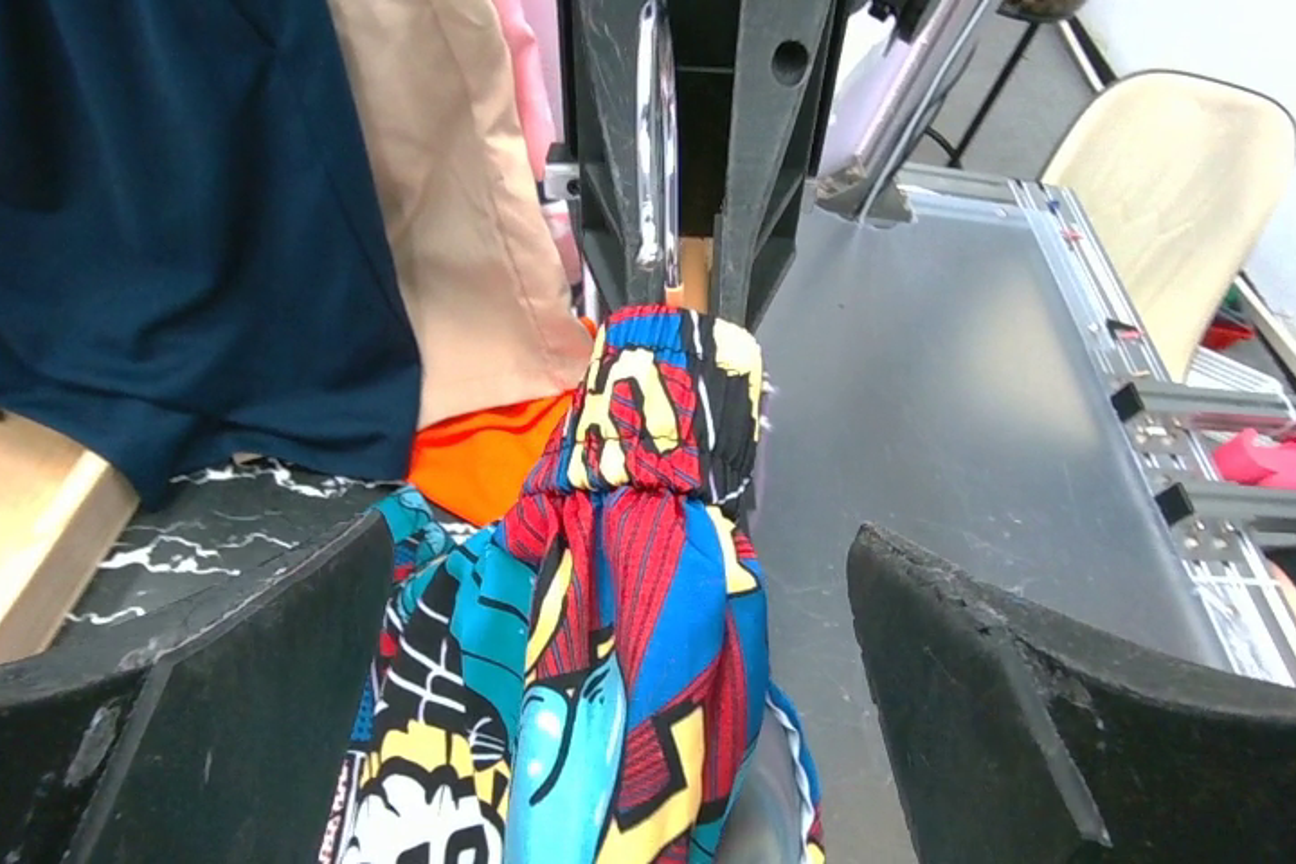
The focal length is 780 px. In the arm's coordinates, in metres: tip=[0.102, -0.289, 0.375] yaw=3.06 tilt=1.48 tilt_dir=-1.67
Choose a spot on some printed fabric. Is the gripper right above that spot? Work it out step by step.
Printed fabric: pixel (573, 697)
Going straight down, the gripper lands at: (612, 532)
Error right in the picture ≈ -0.006 m
Error up in the picture ≈ -0.032 m
Picture right, in the arm's axes = (cos(yaw), sin(yaw)) = (cos(3.06), sin(3.06)) = (-0.997, 0.082)
Picture up, in the arm's axes = (-sin(yaw), cos(yaw)) = (-0.082, -0.997)
Move = error right × picture right + error up × picture up = -0.006 × (-0.997, 0.082) + (-0.032) × (-0.082, -0.997) = (0.009, 0.031) m
Goal = tip + move = (0.102, -0.289) + (0.009, 0.031) = (0.111, -0.258) m
Length of the move = √(0.009² + 0.031²) = 0.032 m
Lined up (within 0.02 m)? 0.032 ≥ 0.02, so no
